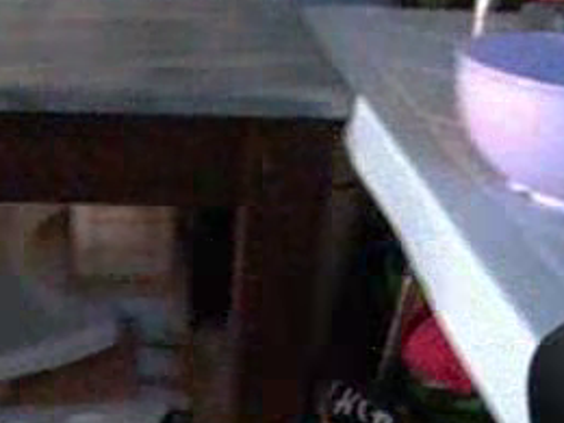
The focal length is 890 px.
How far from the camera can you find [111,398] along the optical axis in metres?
0.955

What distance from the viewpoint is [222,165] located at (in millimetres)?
619

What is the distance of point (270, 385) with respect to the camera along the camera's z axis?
0.708m

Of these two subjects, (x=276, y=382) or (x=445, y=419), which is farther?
(x=445, y=419)

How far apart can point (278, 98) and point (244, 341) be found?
0.644ft

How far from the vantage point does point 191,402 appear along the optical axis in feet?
3.269

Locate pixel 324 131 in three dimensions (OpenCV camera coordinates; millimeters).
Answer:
(27, -52, 609)

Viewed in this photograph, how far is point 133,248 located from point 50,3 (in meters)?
0.381

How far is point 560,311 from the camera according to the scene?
1.122 feet

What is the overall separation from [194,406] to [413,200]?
0.628m

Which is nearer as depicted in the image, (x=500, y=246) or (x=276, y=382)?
(x=500, y=246)

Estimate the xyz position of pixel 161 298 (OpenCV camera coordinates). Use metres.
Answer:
(-0.150, 0.109, 1.094)

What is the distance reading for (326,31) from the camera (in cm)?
78.6

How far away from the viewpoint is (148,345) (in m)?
1.046

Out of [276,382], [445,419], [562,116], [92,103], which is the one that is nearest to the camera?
[562,116]

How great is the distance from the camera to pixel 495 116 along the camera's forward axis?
16.09 inches

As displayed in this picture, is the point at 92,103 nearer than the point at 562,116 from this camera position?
No

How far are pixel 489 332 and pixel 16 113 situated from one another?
0.357 metres

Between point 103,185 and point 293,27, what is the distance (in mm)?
251

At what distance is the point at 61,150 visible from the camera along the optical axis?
23.56 inches

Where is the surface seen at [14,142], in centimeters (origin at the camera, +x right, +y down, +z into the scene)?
(-18.0, -4.6, 58.9)

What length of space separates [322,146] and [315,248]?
0.264ft

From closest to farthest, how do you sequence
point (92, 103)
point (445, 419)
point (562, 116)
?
point (562, 116)
point (92, 103)
point (445, 419)
